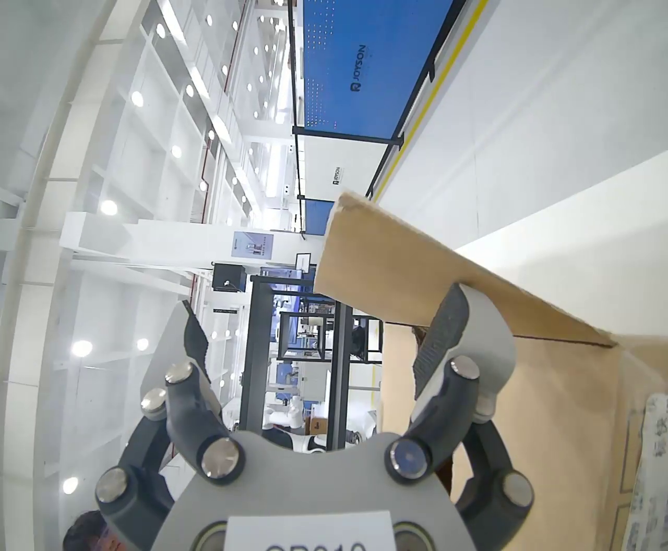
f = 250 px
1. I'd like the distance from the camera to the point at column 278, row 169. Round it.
5.57 m
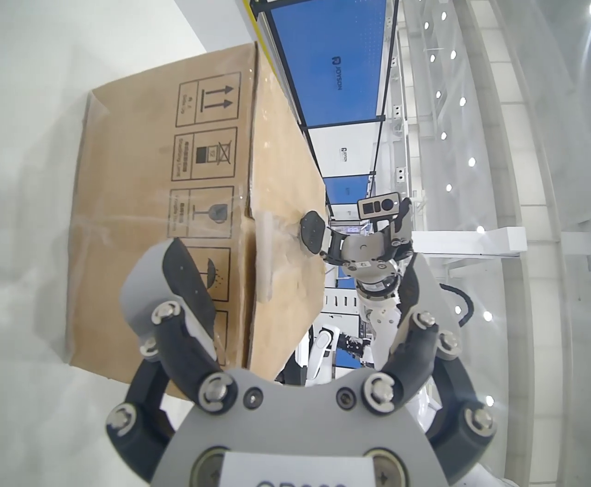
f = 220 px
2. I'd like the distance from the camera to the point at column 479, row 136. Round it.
4.84 m
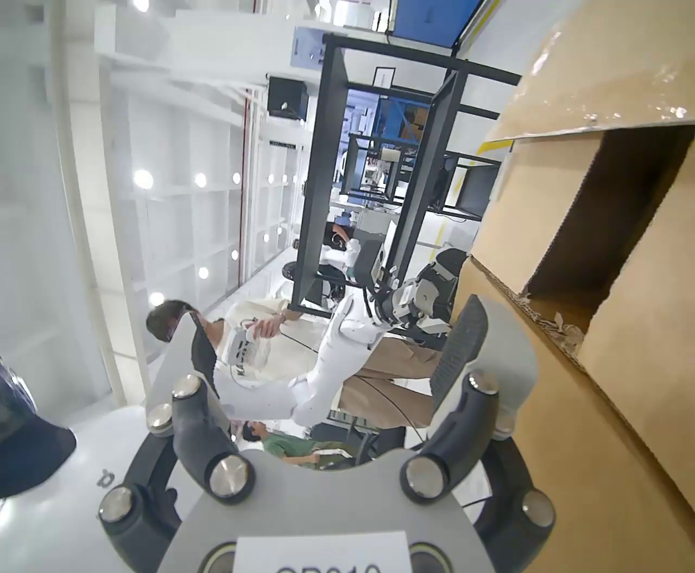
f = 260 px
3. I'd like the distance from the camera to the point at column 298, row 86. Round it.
3.52 m
